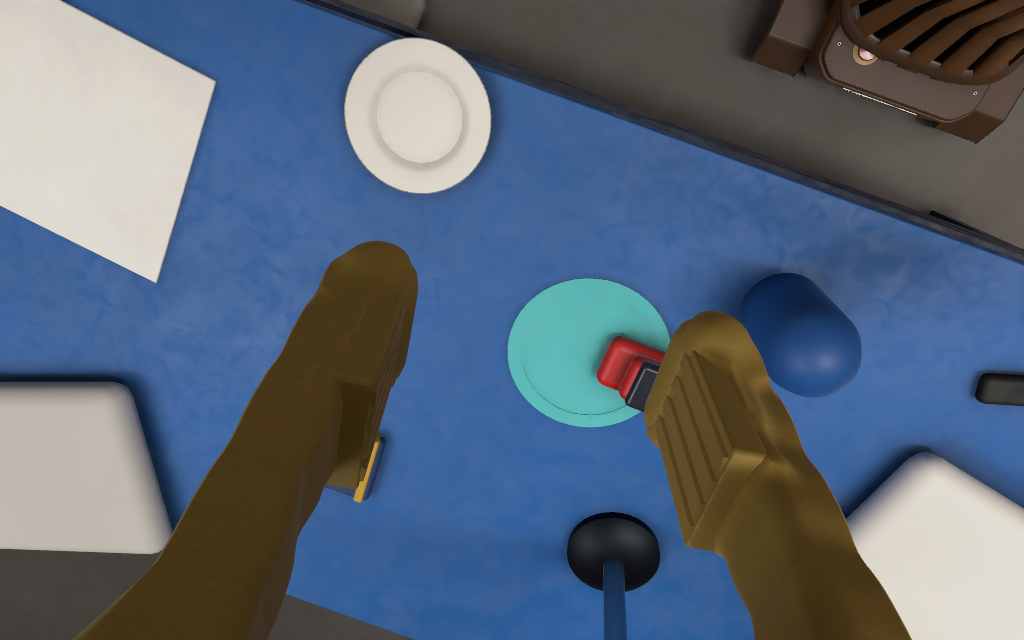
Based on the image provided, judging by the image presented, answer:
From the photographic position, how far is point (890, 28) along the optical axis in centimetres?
111.1

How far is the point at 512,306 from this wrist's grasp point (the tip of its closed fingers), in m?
0.643

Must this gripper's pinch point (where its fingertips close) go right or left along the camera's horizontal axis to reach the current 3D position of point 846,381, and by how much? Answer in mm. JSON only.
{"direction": "right", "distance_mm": 303}

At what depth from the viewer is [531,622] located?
947 millimetres

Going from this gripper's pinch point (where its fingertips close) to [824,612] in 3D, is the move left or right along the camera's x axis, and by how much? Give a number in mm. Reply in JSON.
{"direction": "right", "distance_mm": 33}

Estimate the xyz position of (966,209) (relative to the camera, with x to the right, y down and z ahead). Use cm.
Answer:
(95.4, -23.2, 141.4)

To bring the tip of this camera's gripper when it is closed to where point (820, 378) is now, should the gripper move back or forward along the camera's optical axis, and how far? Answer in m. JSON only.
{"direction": "forward", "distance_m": 0.474}

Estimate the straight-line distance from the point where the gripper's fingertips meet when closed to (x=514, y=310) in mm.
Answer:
645

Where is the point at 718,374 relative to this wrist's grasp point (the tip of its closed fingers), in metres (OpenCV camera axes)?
(0.032, 0.005, -0.016)

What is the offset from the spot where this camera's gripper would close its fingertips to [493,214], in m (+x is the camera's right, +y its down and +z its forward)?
(-0.025, -0.121, 0.606)

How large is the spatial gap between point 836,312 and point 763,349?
7.2cm

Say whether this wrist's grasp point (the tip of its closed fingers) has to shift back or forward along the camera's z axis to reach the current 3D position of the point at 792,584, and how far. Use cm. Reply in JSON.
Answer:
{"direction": "back", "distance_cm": 4.8}

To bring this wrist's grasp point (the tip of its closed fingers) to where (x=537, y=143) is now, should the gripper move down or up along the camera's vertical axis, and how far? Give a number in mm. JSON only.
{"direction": "up", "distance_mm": 190}

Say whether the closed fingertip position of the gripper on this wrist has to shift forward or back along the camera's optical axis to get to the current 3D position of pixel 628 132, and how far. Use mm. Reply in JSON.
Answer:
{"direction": "forward", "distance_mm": 558}

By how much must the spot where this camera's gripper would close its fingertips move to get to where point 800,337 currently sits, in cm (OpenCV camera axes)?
(25.7, 1.1, 47.6)

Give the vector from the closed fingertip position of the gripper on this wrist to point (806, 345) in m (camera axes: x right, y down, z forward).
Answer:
(0.260, 0.018, 0.472)

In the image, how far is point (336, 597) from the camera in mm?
974

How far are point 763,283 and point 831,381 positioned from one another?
0.487ft

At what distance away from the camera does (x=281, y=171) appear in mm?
753

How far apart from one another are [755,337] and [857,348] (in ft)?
0.311
